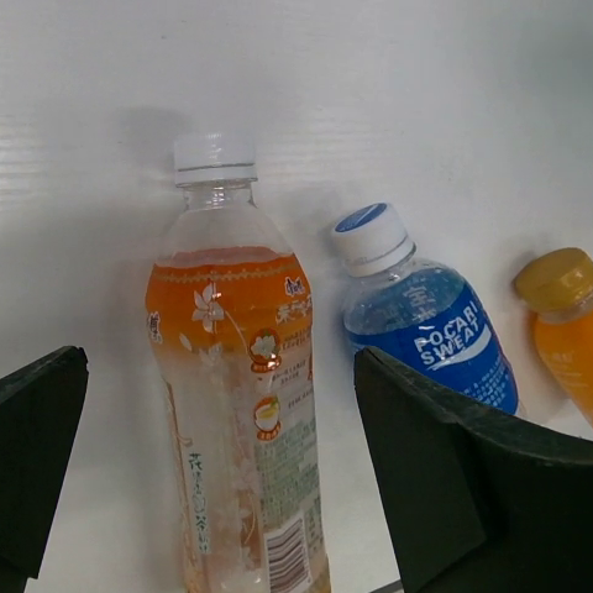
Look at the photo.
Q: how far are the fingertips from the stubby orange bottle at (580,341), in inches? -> I'd put it at 9.2 inches.
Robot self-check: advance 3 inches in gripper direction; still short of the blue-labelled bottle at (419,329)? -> No.
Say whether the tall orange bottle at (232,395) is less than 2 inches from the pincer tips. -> Yes.
